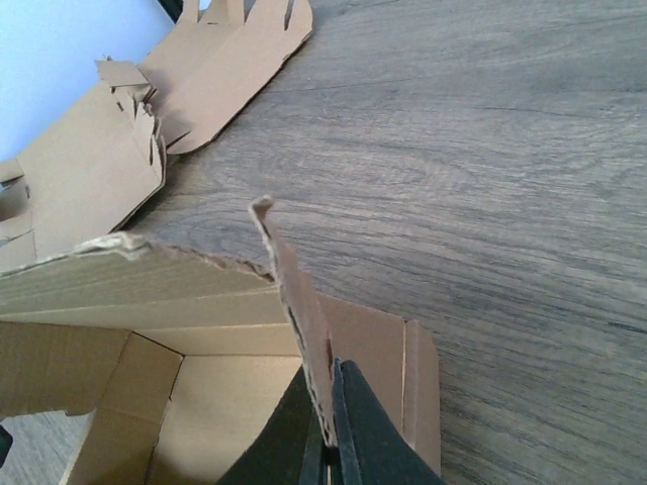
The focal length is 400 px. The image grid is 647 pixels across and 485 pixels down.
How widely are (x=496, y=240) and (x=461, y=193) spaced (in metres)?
0.043

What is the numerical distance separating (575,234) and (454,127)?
119 mm

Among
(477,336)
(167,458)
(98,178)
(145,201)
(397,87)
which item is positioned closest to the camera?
(477,336)

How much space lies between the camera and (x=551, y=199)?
0.742ft

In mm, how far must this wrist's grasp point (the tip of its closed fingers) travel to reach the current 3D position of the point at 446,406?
123

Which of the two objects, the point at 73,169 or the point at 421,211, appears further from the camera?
the point at 73,169

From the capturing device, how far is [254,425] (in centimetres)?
21.6

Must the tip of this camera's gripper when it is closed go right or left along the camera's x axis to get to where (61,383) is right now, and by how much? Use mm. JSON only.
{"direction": "left", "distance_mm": 133}

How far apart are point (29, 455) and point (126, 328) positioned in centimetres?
17.8

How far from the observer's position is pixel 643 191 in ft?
0.677

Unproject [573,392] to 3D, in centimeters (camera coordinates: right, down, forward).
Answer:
(11.2, 6.7, 17.3)

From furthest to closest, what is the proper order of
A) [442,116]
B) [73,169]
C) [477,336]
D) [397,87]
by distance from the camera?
[73,169] → [397,87] → [442,116] → [477,336]

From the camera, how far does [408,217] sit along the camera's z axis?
0.862 feet

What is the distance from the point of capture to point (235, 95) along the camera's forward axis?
1.481ft

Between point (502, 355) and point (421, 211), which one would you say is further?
point (421, 211)

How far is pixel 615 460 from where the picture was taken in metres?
0.156

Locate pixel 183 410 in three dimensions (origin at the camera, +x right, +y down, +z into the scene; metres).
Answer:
(-0.083, 0.101, 0.236)

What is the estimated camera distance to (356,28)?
0.429m

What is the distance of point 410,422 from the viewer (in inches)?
6.10

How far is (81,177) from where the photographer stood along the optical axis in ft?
1.621

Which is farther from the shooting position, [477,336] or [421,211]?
[421,211]

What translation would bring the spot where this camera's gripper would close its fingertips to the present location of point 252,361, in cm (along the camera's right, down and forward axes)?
(-4.2, 3.5, 13.4)

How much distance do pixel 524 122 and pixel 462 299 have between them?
0.135 meters

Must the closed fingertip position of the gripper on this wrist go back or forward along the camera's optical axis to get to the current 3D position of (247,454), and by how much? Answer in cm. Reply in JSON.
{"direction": "back", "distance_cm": 4.0}

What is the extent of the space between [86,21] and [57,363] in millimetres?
665

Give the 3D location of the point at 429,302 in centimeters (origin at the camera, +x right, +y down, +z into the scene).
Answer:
(6.1, 3.4, 22.5)

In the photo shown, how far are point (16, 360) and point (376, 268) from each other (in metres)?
0.193
